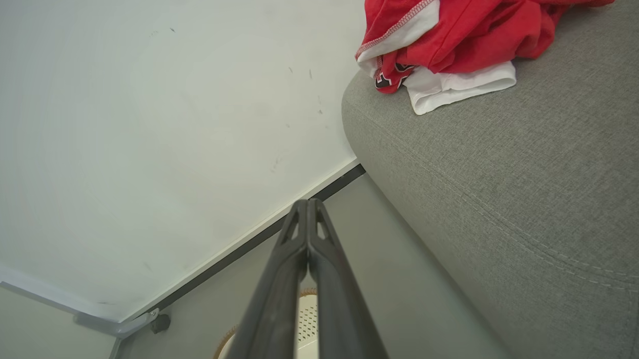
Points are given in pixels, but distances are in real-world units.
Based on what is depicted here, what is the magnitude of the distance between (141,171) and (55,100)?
0.731 ft

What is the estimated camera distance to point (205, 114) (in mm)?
601

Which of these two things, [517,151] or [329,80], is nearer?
[517,151]

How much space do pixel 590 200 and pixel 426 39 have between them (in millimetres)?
195

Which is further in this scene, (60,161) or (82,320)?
(82,320)

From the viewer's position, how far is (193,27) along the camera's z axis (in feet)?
1.69

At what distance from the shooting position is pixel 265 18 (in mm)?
534

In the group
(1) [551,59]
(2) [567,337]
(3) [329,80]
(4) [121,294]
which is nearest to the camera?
(2) [567,337]

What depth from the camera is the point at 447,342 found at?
395 millimetres

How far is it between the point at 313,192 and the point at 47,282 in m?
0.94

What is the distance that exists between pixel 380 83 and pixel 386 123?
0.05 meters

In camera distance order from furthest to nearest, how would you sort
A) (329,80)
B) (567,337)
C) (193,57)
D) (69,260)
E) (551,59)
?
(69,260), (329,80), (193,57), (551,59), (567,337)

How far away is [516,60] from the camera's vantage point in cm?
24.2

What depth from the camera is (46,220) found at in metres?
0.64

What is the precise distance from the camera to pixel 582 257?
14.7 cm

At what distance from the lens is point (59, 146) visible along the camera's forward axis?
0.56 m

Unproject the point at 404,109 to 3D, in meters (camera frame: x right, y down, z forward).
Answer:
(0.108, -0.089, 0.324)

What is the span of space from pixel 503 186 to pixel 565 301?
0.09 m

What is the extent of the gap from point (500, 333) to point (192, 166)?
70.1 centimetres

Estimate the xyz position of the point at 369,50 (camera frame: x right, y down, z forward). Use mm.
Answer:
(57, -146, 290)

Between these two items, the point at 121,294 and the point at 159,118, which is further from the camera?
the point at 121,294

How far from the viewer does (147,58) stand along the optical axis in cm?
52.0

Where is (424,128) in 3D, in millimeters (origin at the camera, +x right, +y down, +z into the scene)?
(118, -57, 285)
